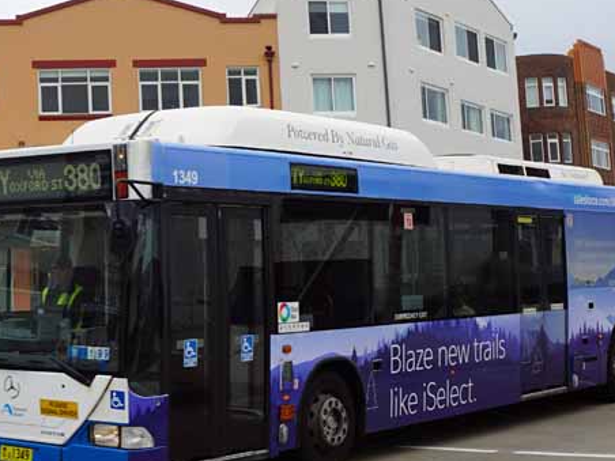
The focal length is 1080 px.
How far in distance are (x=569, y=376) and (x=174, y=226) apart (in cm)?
718

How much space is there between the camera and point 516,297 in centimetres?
1300

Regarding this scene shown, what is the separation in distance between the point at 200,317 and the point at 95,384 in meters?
1.02

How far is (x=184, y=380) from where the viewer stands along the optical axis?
8.44 metres

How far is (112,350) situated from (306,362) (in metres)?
2.13

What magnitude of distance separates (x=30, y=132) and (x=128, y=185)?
32.0 metres

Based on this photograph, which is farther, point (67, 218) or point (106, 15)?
point (106, 15)

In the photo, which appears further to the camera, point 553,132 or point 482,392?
point 553,132

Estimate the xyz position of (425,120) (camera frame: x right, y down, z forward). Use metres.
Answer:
(4.82, -4.52, 44.43)

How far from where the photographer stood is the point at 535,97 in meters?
61.0

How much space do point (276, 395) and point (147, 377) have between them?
151 cm

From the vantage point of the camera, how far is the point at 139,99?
130ft

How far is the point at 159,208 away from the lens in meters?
8.43

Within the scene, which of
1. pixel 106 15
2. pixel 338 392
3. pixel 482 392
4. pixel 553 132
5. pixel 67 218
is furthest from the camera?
pixel 553 132

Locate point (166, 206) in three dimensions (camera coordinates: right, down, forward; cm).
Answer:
(-112, -19, 849)

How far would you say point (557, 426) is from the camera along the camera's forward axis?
13.1 m

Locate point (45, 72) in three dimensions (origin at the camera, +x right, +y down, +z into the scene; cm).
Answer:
(-959, -578, 3911)

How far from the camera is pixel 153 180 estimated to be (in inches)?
331

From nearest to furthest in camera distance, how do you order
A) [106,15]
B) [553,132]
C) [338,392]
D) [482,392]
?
[338,392] → [482,392] → [106,15] → [553,132]

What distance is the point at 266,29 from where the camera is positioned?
41.4m

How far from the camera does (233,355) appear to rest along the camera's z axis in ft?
29.3

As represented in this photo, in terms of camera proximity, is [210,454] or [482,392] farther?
[482,392]

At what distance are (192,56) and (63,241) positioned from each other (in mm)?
32579
